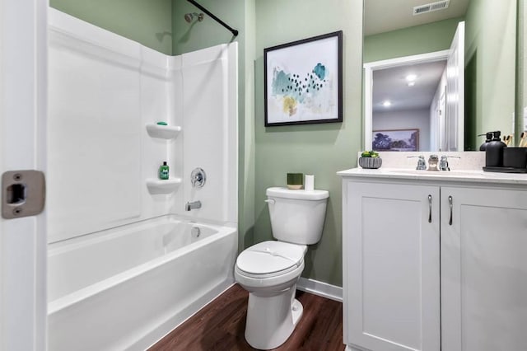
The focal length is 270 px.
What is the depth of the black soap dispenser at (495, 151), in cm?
141.5
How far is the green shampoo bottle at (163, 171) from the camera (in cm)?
247.9
